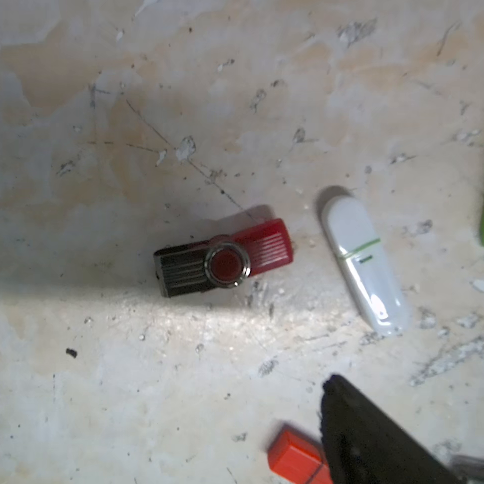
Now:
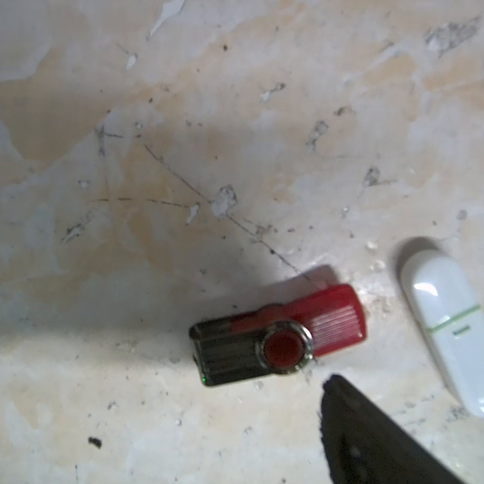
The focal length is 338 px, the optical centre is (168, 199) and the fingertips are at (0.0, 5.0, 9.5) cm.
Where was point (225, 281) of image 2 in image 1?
[185, 215]
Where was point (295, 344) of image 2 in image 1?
[235, 262]
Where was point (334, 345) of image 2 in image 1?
[267, 266]
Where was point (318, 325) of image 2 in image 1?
[254, 248]
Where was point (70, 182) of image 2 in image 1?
[67, 127]
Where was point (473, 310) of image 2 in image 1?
[374, 242]
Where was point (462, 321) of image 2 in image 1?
[366, 251]
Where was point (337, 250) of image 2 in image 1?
[273, 193]
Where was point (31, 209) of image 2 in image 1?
[33, 147]
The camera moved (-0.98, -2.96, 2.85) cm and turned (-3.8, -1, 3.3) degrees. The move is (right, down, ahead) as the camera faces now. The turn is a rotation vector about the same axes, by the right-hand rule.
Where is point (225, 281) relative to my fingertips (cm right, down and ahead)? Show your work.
Match in image 1: (185, 215)
Lens distortion: small
Without the rotation = (185, 215) rotated by (3.8, 1, -3.3) degrees = (191, 191)
Disparity in y = 191 - 281 = -90 px
Pixels from centre = 191 - 199 = -8 px
Depth = (focal length * move down - pixels from centre * move ahead) / disparity = (338 * (-2.96) - (-8) * 2.85) / (-90) = (-1000.48 - (-22.8)) / (-90) = -977.68 / (-90) = 10.9 cm
Right of the camera ~ 1.9 cm
Down from the camera ~ 2.5 cm
From the fingertips = (right, down, depth) - fingertips = (1.9, 2.5, 10.9) - (0.0, 5.0, 9.5) = (1.9, -2.5, 1.4) cm
Between the fingers? no
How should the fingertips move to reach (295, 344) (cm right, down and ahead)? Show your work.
Match in image 1: (235, 262)
Lens distortion: small
Without the rotation = (235, 262) rotated by (3.8, 1, -3.3) degrees = (243, 235)
Disparity in y = 235 - 344 = -109 px
Pixels from centre = 235 - 199 = 36 px
Depth = (focal length * move down - pixels from centre * move ahead) / disparity = (338 * (-2.96) - 36 * 2.85) / (-109) = (-1000.48 - 102.6) / (-109) = -1103.08 / (-109) = 10.1 cm
Right of the camera ~ 3.8 cm
Down from the camera ~ 4.1 cm
From the fingertips = (right, down, depth) - fingertips = (3.8, 4.1, 10.1) - (0.0, 5.0, 9.5) = (3.8, -0.9, 0.6) cm
Between the fingers? maybe
